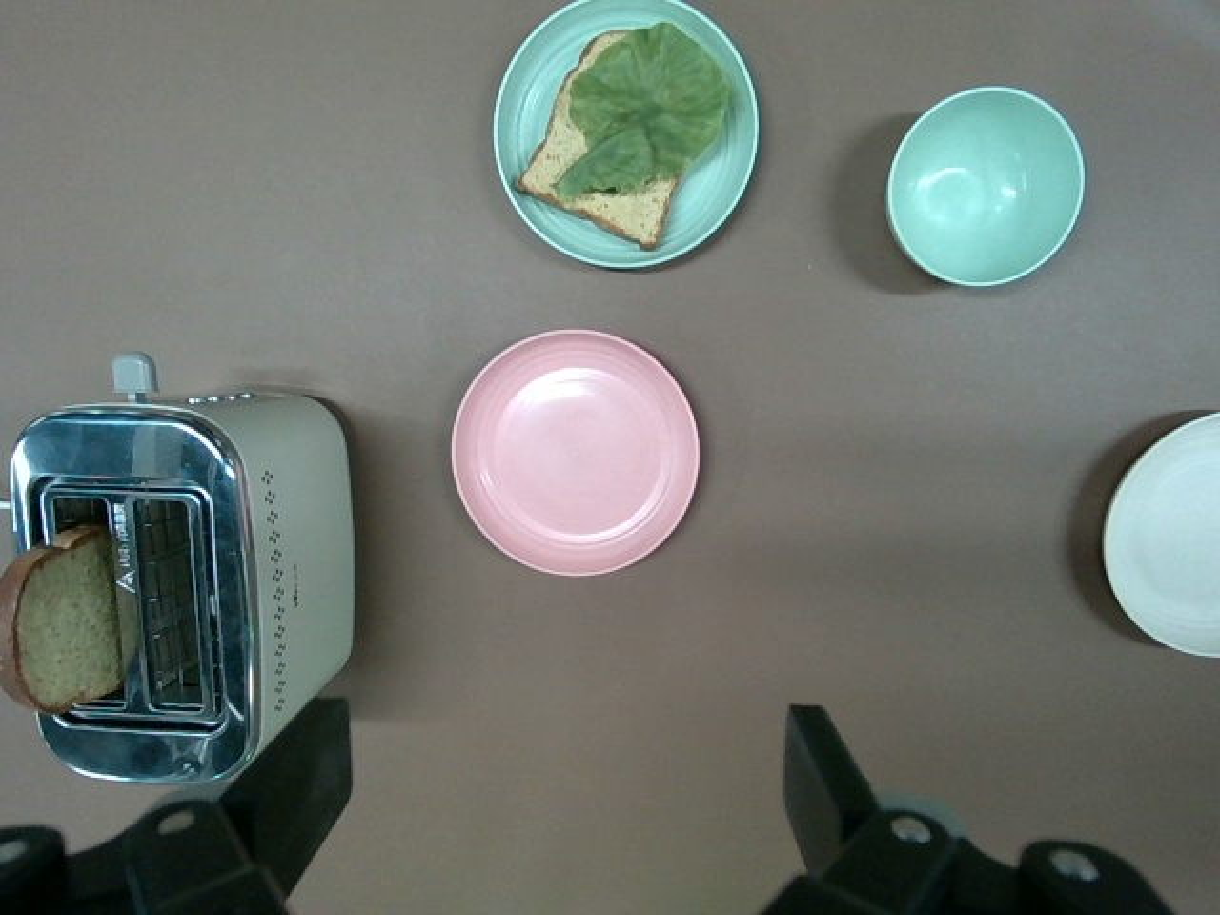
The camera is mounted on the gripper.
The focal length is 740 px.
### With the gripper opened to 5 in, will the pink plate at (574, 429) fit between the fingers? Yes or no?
no

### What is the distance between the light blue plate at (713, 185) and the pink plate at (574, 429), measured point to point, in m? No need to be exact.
0.22

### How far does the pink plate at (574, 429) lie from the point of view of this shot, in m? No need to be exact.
0.61

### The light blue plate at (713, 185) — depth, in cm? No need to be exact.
57

